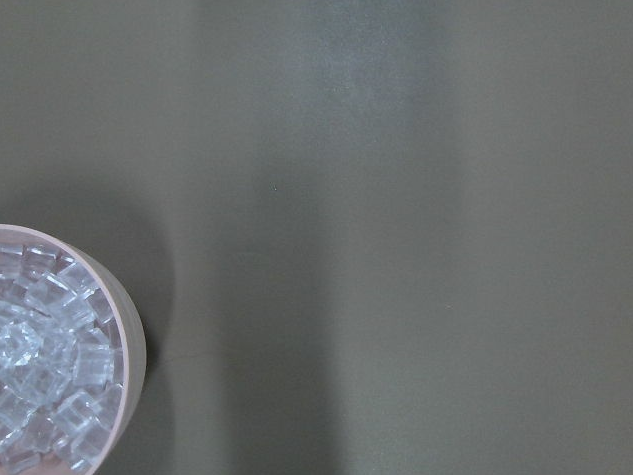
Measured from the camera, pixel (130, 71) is 16.5 inches away.
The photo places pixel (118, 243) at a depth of 16.1 inches.
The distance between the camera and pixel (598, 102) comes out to 14.9 inches.
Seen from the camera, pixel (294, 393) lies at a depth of 15.2 inches.
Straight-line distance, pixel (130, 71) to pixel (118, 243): 6.2 inches.
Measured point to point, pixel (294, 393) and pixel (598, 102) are 13.7 inches apart.
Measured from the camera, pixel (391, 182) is 15.4 inches away.
